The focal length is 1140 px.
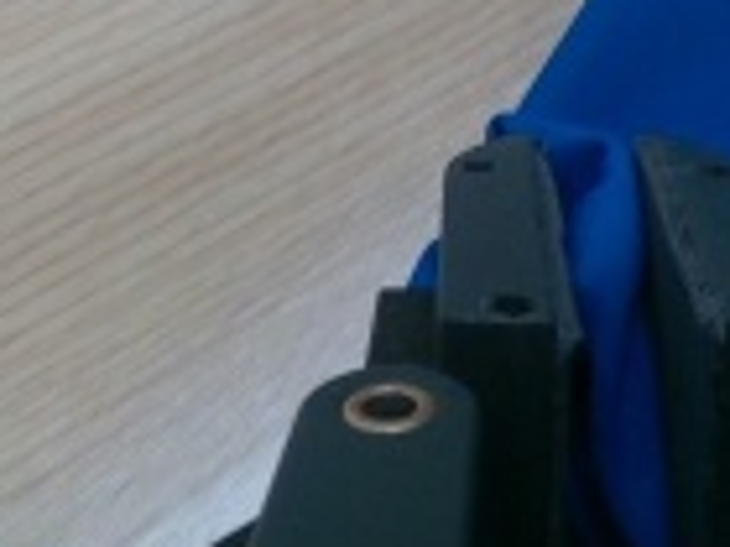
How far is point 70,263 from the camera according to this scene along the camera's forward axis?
0.412ft

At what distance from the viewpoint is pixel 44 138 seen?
0.437 feet

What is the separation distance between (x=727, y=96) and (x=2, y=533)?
0.083 metres

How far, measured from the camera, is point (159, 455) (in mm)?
115

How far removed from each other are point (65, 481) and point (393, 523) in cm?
6.2

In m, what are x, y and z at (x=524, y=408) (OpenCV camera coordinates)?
(0.011, 0.009, 0.075)

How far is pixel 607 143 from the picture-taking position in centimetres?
10.5

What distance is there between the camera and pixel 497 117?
0.120 meters

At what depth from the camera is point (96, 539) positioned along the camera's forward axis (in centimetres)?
11.2

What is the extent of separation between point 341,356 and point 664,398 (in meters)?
0.042

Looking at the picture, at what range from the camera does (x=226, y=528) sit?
11.1cm

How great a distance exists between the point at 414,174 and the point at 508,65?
0.017 metres

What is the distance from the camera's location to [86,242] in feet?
0.415

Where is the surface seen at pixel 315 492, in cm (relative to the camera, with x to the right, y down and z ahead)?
(-0.2, 1.2, 6.5)

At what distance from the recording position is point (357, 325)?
119 millimetres

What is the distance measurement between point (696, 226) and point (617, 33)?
0.039m

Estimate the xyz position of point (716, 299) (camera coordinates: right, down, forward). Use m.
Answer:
(0.024, 0.002, 0.074)

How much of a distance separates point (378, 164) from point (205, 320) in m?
0.025
